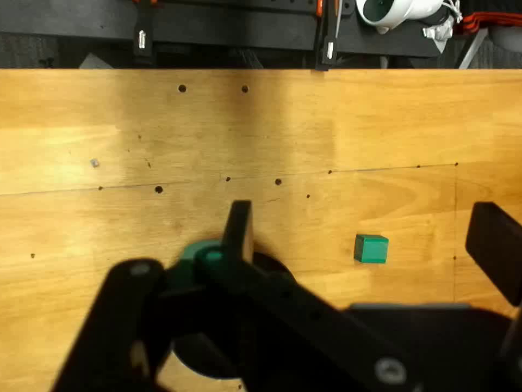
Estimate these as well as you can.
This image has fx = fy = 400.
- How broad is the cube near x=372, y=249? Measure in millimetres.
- About 53 mm, judging by the image.
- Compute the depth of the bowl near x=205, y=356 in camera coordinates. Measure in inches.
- Maybe 19.6 in.
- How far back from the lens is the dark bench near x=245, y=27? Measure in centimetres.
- Around 57.5 cm.
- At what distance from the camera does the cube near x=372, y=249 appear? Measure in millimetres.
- 631 mm from the camera.
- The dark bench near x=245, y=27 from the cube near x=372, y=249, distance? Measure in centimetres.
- I'd say 38.5 cm.
